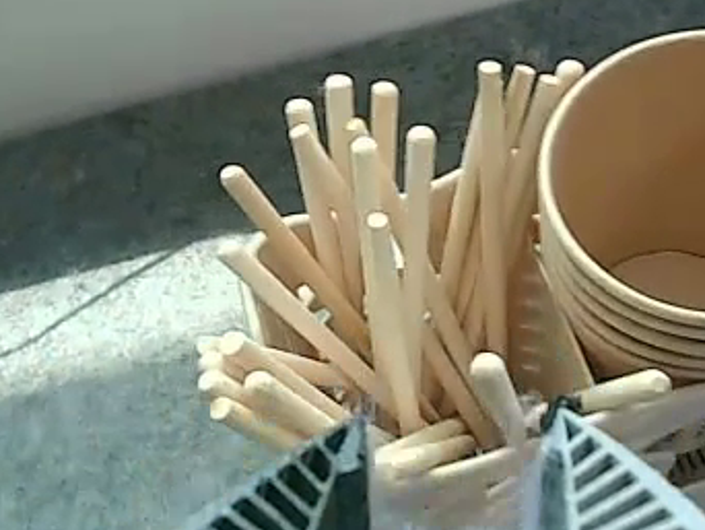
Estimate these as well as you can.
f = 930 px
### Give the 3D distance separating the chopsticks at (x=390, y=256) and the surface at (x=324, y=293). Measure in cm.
4.4 centimetres

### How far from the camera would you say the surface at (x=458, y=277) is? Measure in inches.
9.3 inches

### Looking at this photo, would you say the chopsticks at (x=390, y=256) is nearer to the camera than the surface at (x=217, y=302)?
yep

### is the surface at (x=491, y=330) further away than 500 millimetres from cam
nope

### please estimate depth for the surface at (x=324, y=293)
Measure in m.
0.232 metres

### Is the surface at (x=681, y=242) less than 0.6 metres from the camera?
yep

